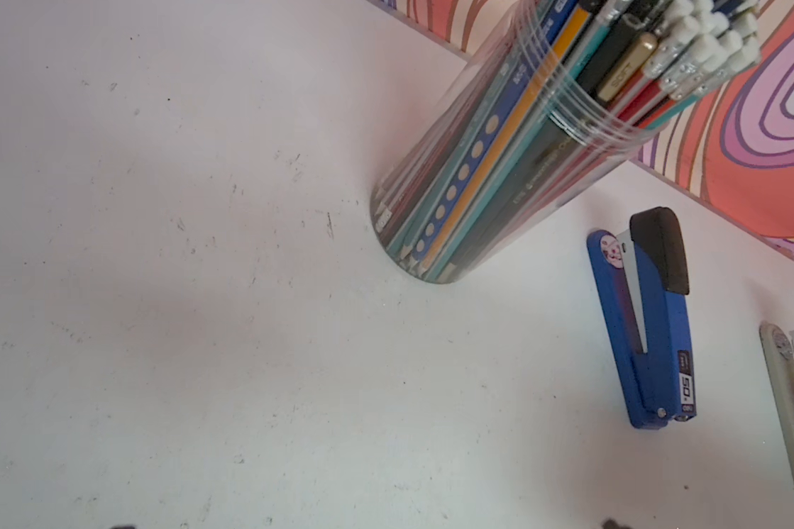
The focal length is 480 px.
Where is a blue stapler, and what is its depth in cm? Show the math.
Pixel: (639, 264)
Opposite edges: (629, 222), (678, 420)
Size in pixels = √((678 − 629)² + (420 − 222)²) = 204 px
Actual size ≈ 13.8 cm
Distance = focal length × actual size ÷ size in pixels = 480 × 13.8 ÷ 204 = 32.5 cm
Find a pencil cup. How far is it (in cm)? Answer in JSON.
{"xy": [521, 140], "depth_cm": 21.0}
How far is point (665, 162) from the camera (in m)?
0.515
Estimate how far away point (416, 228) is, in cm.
27.5
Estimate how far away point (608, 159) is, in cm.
20.6
